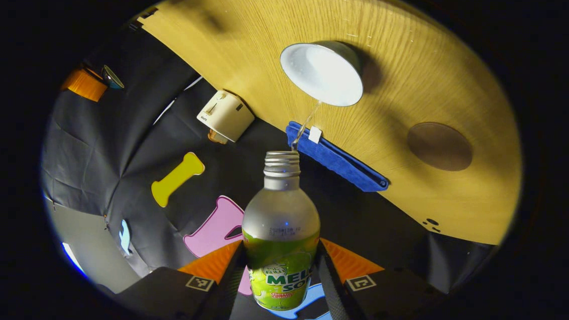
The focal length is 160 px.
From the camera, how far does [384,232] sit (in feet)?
1.327

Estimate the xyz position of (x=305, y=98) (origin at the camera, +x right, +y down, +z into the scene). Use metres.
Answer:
(0.040, -0.130, 0.278)

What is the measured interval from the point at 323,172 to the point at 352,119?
1.039 feet

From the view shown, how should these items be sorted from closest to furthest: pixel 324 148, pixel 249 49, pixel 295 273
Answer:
pixel 295 273 → pixel 249 49 → pixel 324 148

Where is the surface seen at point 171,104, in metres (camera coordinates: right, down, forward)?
(-0.470, -0.276, 0.514)

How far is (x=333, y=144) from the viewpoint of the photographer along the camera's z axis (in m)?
0.389

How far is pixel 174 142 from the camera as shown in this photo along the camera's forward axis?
56.6 centimetres

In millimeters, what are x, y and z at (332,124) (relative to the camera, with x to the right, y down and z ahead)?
(95, -80, 303)

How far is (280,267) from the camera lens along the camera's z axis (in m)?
0.083

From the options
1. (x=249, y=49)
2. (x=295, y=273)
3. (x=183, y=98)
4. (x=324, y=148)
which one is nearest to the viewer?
(x=295, y=273)

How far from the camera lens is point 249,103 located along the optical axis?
53.3 centimetres

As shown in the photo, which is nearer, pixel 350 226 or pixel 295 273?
pixel 295 273

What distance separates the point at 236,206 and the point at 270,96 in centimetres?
39.8

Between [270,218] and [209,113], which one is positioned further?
[209,113]

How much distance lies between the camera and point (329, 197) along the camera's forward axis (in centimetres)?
48.1

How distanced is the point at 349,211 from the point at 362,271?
0.432 meters

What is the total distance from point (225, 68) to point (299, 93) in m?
0.227

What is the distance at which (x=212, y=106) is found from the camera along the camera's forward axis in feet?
1.682

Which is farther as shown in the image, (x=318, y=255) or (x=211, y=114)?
(x=211, y=114)

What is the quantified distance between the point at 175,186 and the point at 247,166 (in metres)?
0.342

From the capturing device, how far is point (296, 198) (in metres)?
0.102

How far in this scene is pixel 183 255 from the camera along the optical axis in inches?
17.00

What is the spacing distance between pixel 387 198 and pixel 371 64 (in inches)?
19.36
